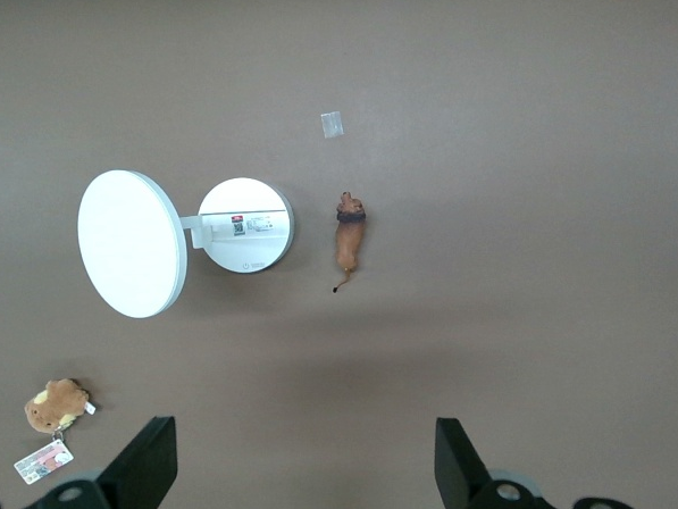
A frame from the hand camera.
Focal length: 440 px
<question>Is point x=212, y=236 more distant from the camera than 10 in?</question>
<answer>yes</answer>
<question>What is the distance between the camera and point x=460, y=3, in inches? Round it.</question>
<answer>around 21 in</answer>
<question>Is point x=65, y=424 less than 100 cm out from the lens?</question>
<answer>yes</answer>
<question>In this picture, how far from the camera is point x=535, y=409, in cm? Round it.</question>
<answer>around 57 cm</answer>
